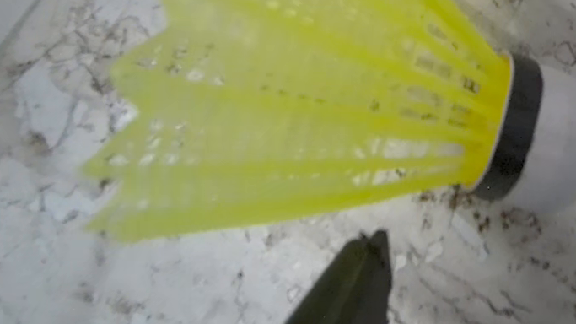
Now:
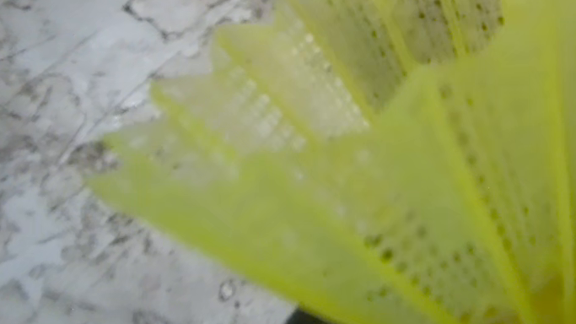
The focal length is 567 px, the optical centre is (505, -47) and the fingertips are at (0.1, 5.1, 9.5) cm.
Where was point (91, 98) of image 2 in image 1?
[155, 26]
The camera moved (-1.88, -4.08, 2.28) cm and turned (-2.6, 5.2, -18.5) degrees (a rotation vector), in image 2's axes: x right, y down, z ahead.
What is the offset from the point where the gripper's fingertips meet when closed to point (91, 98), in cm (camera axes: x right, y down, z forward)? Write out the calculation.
In image 1: (155, 26)
Lens distortion: small
Corrected for the turn = (155, 26) rotated by (2.6, -5.2, 18.5) degrees = (79, -126)
Parallax in y = -126 - 98 = -224 px
Pixels from centre = -126 - (-47) = -79 px
Depth = (focal length × move down - pixels from centre × move ahead) / parallax = (567 × (-4.08) - (-79) × 2.28) / (-224) = (-2313.36 - (-180.12)) / (-224) = -2133.24 / (-224) = 9.5 cm
Right of the camera = (x - centre x) × depth / focal length = (91 - 505) × 9.5 / 567 = -6.9 cm
Down from the camera = (y - centre y) × depth / focal length = (98 - (-47)) × 9.5 / 567 = 2.4 cm
Offset = (right, down, depth) - fingertips = (-6.9, 2.4, 9.5) - (0.1, 5.1, 9.5) = (-7.0, -2.7, 0.0) cm
Is that point where the fingertips would close? no
